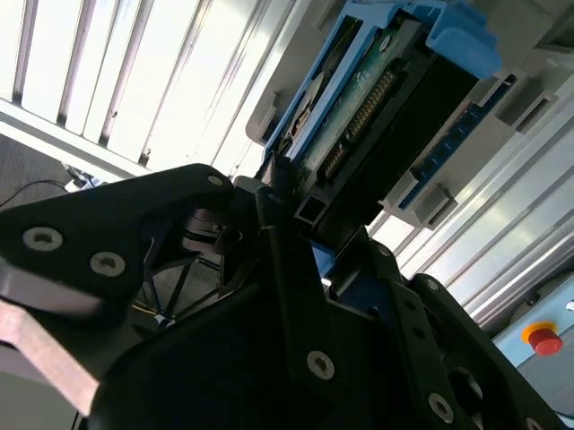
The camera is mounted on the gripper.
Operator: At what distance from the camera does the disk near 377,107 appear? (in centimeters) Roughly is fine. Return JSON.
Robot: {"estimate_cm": 10}
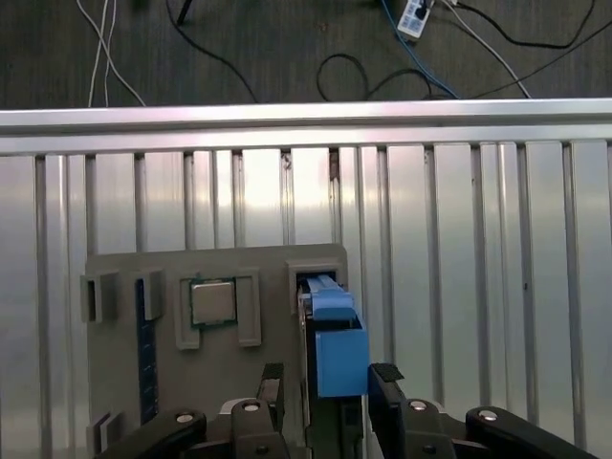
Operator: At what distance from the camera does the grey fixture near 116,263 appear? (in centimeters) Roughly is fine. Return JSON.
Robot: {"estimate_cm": 30}
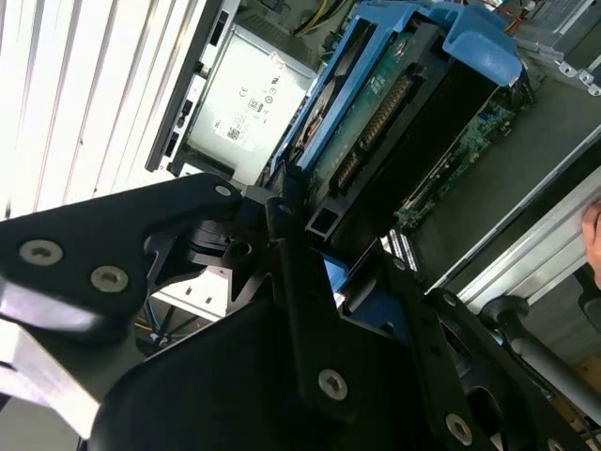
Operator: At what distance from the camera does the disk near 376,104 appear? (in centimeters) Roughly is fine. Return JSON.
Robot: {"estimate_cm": 11}
